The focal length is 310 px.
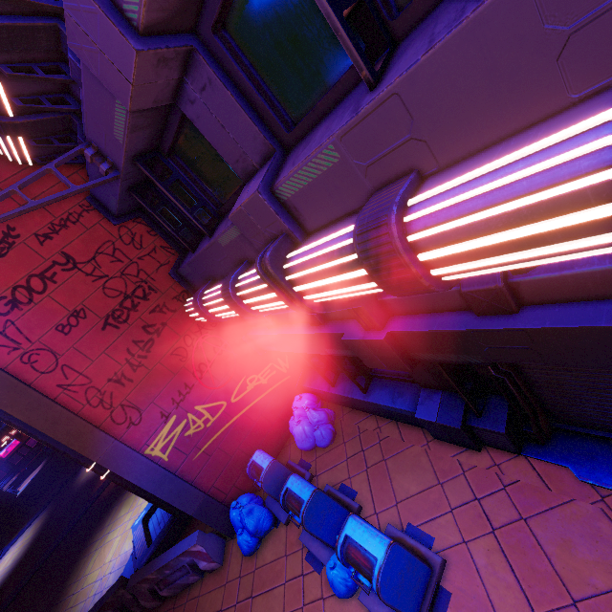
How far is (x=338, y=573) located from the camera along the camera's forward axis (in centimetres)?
495

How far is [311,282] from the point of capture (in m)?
3.22

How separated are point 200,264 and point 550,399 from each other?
6.23 meters

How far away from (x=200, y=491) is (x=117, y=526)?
8.09 metres

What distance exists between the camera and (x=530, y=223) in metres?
1.58

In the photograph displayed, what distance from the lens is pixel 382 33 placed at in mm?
2152

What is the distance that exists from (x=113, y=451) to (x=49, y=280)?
147 inches

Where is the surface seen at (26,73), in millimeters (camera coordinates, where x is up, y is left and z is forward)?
(3237, 3888, 4254)

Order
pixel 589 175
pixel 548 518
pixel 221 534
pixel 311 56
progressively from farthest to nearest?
pixel 221 534 > pixel 548 518 > pixel 311 56 > pixel 589 175

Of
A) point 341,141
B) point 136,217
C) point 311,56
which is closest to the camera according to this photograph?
point 341,141

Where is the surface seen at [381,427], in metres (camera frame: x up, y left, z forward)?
(-2.76, -1.70, 6.93)

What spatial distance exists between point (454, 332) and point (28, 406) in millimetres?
7382

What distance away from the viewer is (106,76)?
318 centimetres

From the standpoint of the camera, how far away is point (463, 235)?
1.84m

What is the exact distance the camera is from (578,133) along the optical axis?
1372mm

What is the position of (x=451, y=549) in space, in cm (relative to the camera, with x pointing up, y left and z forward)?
(-359, -215, 452)

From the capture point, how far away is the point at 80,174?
6.61 meters

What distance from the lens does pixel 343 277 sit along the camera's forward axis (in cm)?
279

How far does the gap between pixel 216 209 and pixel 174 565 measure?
8.20 m

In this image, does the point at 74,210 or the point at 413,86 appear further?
the point at 74,210

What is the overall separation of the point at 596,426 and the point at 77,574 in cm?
1668

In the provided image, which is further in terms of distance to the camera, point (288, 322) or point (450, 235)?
point (288, 322)

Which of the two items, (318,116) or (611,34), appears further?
(318,116)
